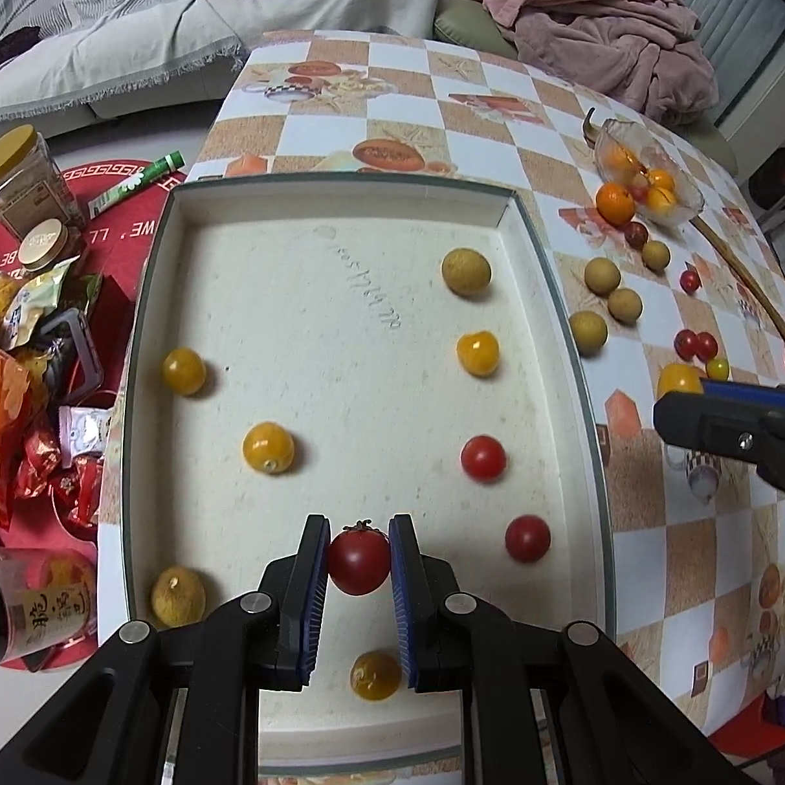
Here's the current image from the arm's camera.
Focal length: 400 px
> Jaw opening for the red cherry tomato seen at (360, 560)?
2.0 centimeters
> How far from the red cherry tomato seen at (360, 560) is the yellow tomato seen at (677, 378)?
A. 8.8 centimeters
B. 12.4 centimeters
B.
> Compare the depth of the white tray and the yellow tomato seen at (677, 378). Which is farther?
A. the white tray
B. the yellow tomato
A.
